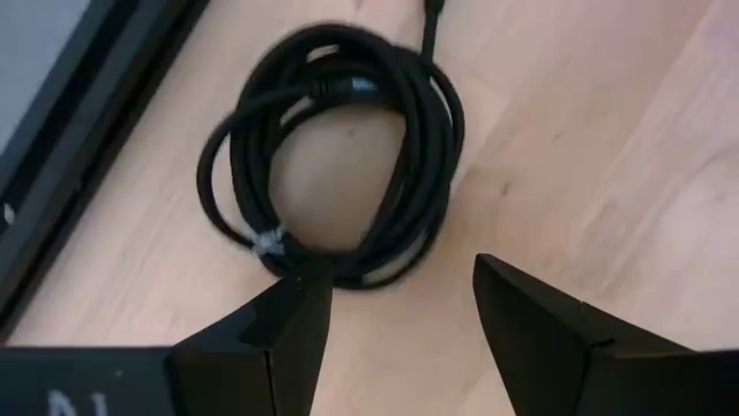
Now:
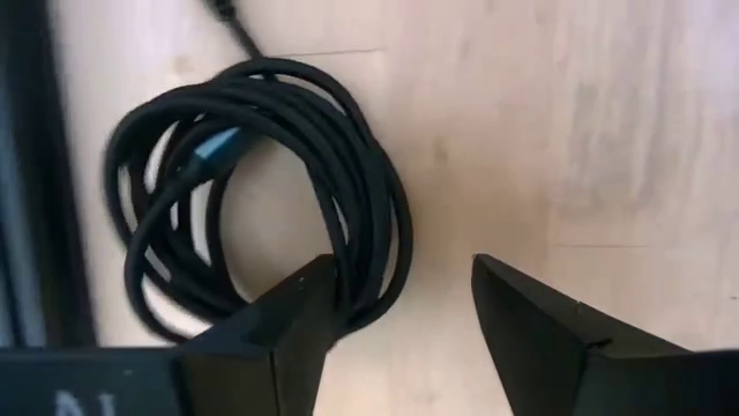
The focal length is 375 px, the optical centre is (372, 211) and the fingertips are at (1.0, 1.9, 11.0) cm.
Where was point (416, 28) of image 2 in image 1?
[538, 99]
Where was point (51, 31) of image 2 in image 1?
out of view
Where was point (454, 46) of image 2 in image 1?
[554, 127]
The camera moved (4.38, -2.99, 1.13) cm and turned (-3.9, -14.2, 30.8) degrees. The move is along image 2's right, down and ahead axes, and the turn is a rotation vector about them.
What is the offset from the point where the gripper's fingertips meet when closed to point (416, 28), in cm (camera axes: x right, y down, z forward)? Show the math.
Match in image 1: (538, 99)
Lens distortion: small
With the camera's turn undone = (538, 99) rotated by (3.9, 14.2, -30.8) degrees = (560, -54)
Parallax in x = 560 - 416 = 144 px
Pixels from centre = 560 - 372 = 188 px
Depth = (focal length * move right - pixels from centre * move ahead) / parallax = (375 * 4.38 - 188 * 1.13) / 144 = (1642.5 - 212.44) / 144 = 1430.06 / 144 = 9.9 cm
Right of the camera = (x - centre x) * depth / focal length = (416 - 372) * 9.9 / 375 = 1.2 cm
Down from the camera = (y - centre y) * depth / focal length = (28 - 211) * 9.9 / 375 = -4.8 cm
Offset = (right, down, depth) - fingertips = (1.2, -4.8, 9.9) - (1.0, 1.9, 11.0) = (0.2, -6.7, -1.1) cm
Is that point where the fingertips would close? no
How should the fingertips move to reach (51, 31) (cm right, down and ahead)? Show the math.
Match in image 1: out of view, so can't triangulate
Depth ~ 11.6 cm
Right of the camera ~ -10.1 cm
Down from the camera ~ -5.6 cm
Offset = (right, down, depth) - fingertips = (-10.1, -5.6, 11.6) - (1.0, 1.9, 11.0) = (-11.1, -7.5, 0.6) cm
Is that point where the fingertips would close? no
